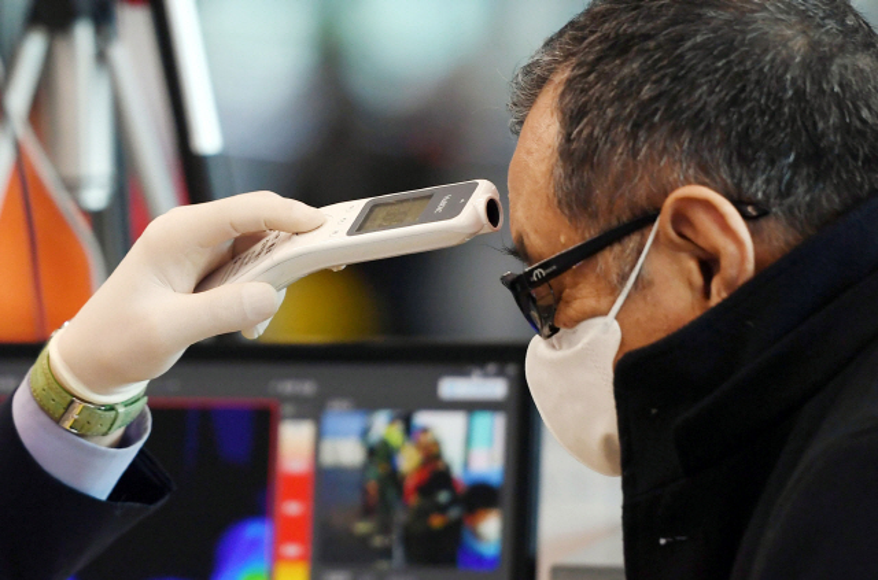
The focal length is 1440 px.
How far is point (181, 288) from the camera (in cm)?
78.3
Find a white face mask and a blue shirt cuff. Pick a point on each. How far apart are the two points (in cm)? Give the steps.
White face mask: pixel (582, 383), depth ≈ 73.9 cm
Blue shirt cuff: pixel (74, 449), depth ≈ 78.5 cm
Difference across the image ≈ 27.4 cm
Depth difference = 78.5 - 73.9 = 4.6 cm
Straight-line distance = sqrt(difference across the image^2 + depth difference^2) = sqrt(27.4^2 + 4.6^2) = 27.8 cm
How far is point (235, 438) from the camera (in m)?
1.030
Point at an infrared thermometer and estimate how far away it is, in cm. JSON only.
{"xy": [369, 235], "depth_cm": 71.7}
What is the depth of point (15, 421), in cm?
79.2
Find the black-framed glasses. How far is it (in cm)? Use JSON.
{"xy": [563, 262], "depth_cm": 71.4}
